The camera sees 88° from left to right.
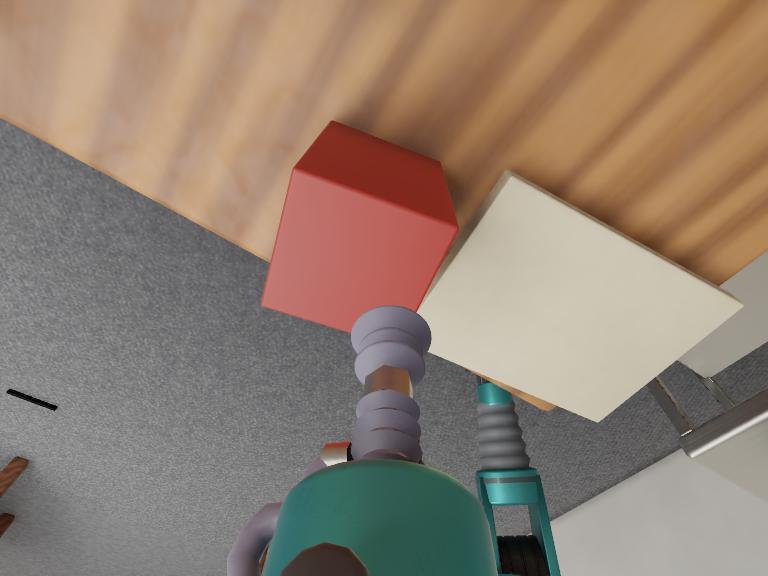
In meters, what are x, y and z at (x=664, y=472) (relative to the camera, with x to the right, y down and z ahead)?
(1.121, 0.737, 1.599)

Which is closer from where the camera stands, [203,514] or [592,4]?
[592,4]

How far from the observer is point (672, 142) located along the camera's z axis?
26.4cm

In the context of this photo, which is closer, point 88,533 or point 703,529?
point 703,529

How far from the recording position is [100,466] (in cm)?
183.4

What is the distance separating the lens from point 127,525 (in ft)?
6.963

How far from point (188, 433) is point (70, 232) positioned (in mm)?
924

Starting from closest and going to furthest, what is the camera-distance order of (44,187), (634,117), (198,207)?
(634,117)
(198,207)
(44,187)

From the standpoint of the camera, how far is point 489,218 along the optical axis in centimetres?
27.9

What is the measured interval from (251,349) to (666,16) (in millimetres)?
1382

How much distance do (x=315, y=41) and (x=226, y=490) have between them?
83.33 inches

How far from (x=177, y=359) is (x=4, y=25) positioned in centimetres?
137.2

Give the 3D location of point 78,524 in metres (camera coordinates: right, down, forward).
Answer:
(-1.633, 1.264, 2.138)

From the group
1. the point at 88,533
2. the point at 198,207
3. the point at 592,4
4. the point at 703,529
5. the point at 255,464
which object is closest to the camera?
the point at 592,4

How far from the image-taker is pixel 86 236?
1.186 metres

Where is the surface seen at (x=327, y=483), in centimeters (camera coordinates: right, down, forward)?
(-0.9, 3.2, 6.6)

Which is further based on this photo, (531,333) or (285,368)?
(285,368)

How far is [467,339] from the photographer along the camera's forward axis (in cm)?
33.9

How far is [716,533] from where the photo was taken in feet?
4.488

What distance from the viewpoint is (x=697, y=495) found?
4.814 ft

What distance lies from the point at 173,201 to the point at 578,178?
0.969ft

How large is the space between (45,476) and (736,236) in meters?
2.630

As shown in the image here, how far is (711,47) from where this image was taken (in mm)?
235
